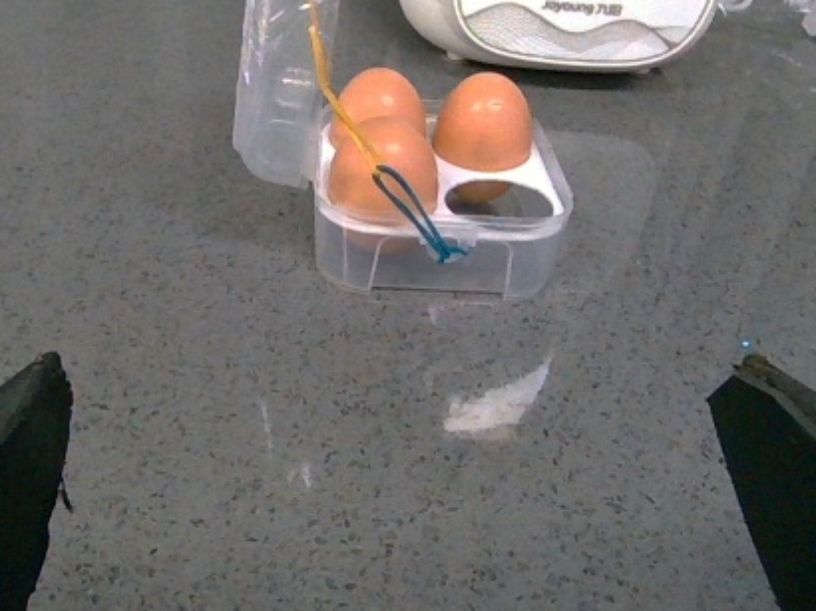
Looking at the image, how far left or right of the fingertips is the smooth orange-brown egg located at <484, 134>? (Unit: millimetres) Answer: Right by 59 millimetres
fingertips to the smooth orange-brown egg located at <484, 134>, forward component along the approach axis only? (Unit: millimetres) Answer: 223 millimetres
